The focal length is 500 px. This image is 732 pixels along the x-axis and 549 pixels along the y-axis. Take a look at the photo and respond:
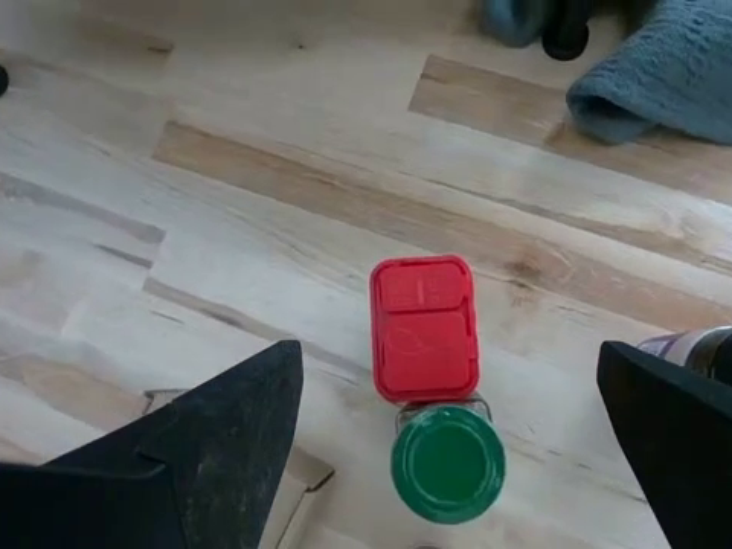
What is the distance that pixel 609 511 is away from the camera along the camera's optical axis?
269 mm

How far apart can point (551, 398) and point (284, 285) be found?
0.180 m

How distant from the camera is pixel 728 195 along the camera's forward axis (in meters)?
0.287

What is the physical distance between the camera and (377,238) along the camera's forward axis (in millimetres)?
321

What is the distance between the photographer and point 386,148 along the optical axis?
1.085ft

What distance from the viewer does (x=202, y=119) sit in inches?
14.07

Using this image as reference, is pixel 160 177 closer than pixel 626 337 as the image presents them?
No

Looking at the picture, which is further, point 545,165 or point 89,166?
point 89,166

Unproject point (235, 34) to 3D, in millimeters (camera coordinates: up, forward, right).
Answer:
(173, 366, -93)

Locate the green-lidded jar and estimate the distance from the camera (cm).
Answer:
(447, 467), 18.7 cm

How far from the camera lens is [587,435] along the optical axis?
278 millimetres

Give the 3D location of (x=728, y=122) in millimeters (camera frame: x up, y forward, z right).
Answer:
(92, 279, 218)

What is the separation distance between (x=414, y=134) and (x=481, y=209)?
6.8 cm

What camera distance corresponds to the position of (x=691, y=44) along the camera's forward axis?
0.836 ft

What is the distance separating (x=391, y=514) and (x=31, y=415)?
0.796 ft

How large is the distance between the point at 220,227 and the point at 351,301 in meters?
0.103

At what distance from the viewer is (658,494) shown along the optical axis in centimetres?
8.2

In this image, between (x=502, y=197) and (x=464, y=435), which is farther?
(x=502, y=197)
